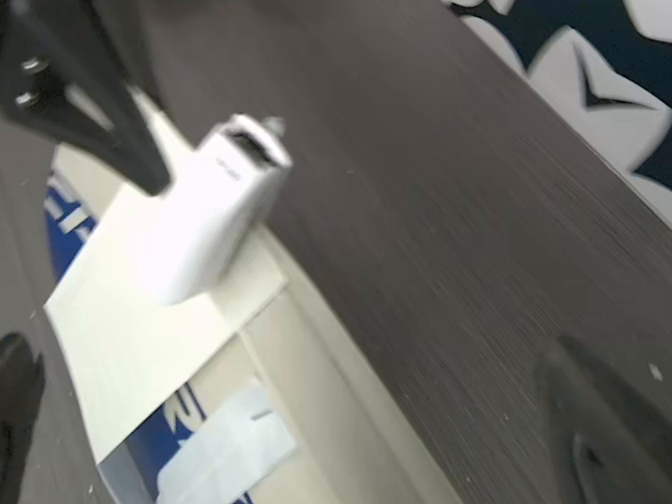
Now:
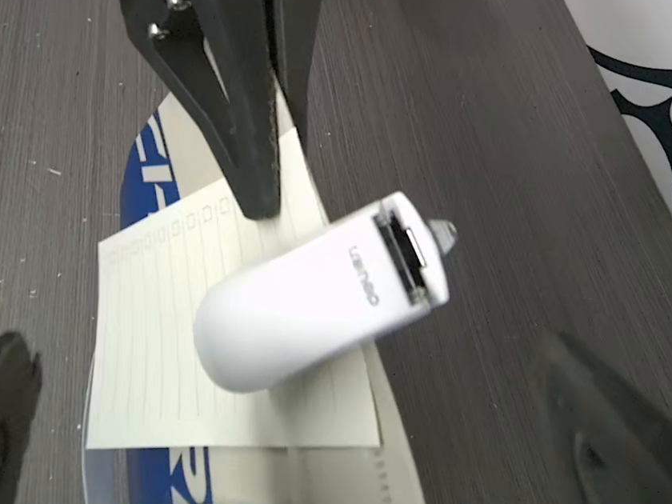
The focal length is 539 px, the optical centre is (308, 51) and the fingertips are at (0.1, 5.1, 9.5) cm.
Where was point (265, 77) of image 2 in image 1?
[123, 89]
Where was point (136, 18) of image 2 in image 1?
[6, 99]
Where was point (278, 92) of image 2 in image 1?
[138, 94]
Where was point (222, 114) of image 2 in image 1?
[105, 136]
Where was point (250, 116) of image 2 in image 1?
[124, 120]
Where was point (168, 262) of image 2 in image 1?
[106, 276]
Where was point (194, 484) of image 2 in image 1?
[191, 421]
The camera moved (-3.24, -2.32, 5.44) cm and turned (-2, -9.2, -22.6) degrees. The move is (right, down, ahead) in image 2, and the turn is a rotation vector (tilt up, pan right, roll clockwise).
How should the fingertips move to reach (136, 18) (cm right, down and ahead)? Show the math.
In image 1: (6, 99)
Lens distortion: small, but non-square pixels can throw off triangulation
Depth: about 17.6 cm
Right of the camera = (x - centre x) * depth / focal length = (136 - 308) * 17.6 / 539 = -5.6 cm
Down from the camera = (y - centre y) * depth / focal length = (18 - 51) * 17.6 / 539 = -1.1 cm
Offset = (right, down, depth) - fingertips = (-5.6, -1.1, 17.6) - (0.1, 5.1, 9.5) = (-5.7, -6.2, 8.1) cm
Between the fingers? no
